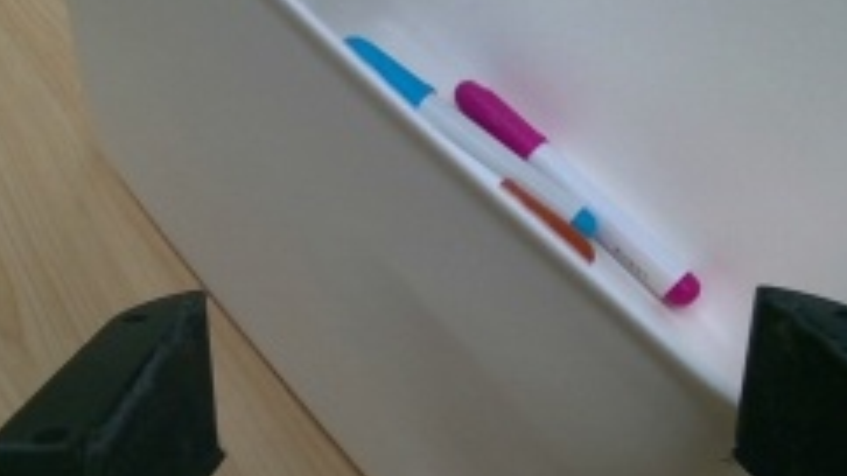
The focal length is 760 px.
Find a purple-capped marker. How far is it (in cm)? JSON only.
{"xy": [621, 236], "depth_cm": 31.5}
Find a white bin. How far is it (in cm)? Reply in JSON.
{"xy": [817, 113], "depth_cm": 25.8}
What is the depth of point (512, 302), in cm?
14.5
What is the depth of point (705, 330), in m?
0.309
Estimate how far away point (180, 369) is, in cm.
8.5
